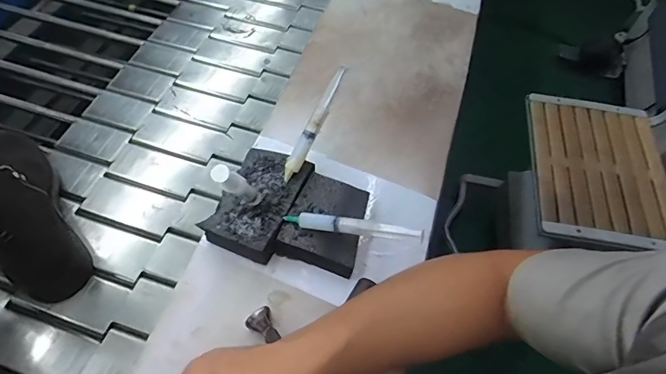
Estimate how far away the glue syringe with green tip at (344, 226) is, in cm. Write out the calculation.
Opposite edges: (283, 218), (424, 235)
True size ~ 14.7 cm
Apparent size = sqrt((424 - 283)**2 + (235 - 218)**2) = 142 px
Focal length ~ 430 px
Distance = focal length * true size / apparent size = 430 * 14.7 / 142 = 44.5 cm
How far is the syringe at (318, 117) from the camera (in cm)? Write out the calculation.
Opposite edges: (343, 66), (284, 182)
True size ~ 15.0 cm
Apparent size = sqrt((343 - 284)**2 + (182 - 66)**2) = 130 px
Distance = focal length * true size / apparent size = 430 * 15.0 / 130 = 49.6 cm
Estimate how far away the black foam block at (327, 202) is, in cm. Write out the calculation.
Opposite edges: (341, 181), (312, 265)
True size ~ 10.2 cm
Apparent size = sqrt((341 - 312)**2 + (265 - 181)**2) = 89 px
Distance = focal length * true size / apparent size = 430 * 10.2 / 89 = 49.3 cm
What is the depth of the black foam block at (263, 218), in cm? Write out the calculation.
Opposite edges: (277, 152), (228, 250)
True size ~ 12.8 cm
Apparent size = sqrt((277 - 228)**2 + (250 - 152)**2) = 110 px
Distance = focal length * true size / apparent size = 430 * 12.8 / 110 = 50.0 cm
